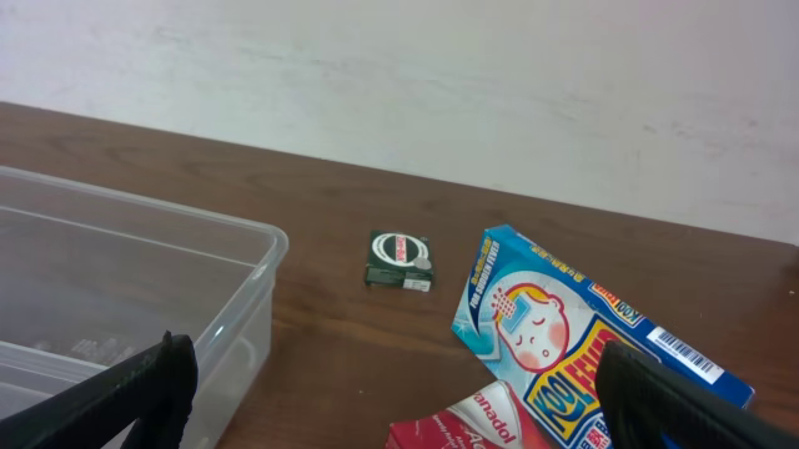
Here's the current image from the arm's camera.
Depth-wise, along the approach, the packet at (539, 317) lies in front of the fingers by 15cm.
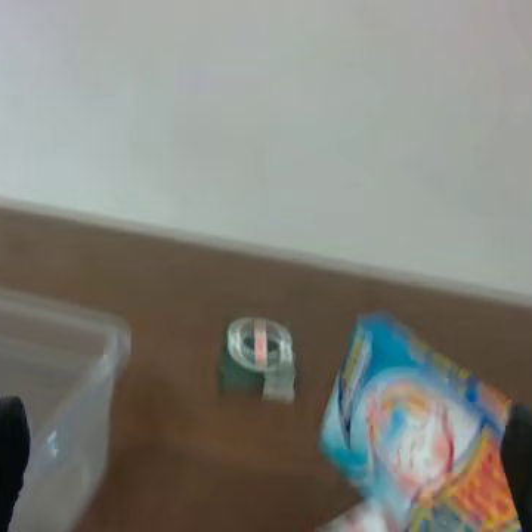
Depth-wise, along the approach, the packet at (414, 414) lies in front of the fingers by 15cm.
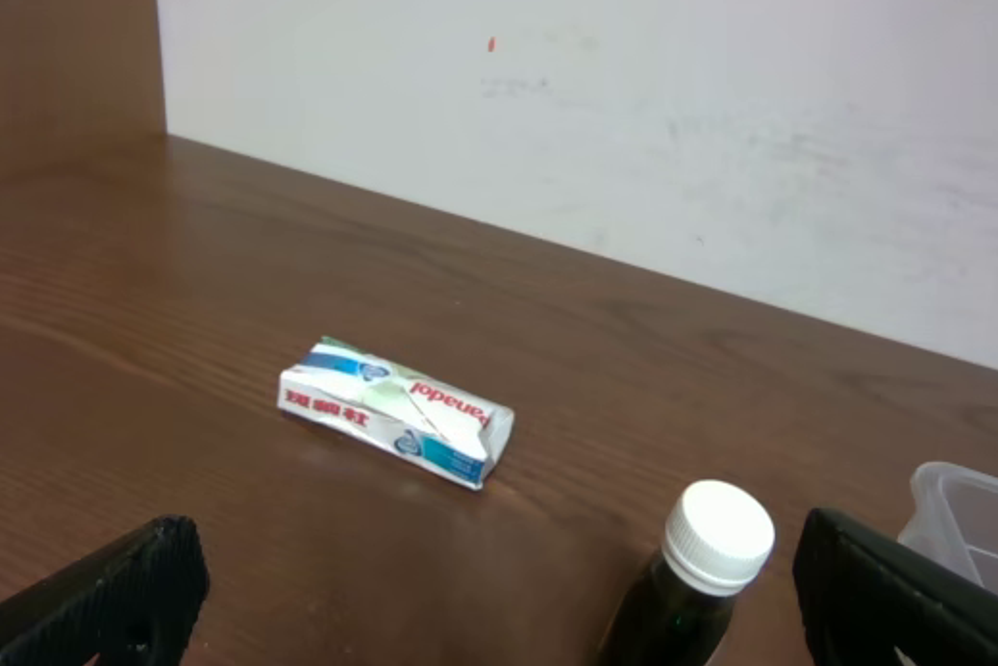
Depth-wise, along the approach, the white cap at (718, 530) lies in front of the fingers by 7cm.
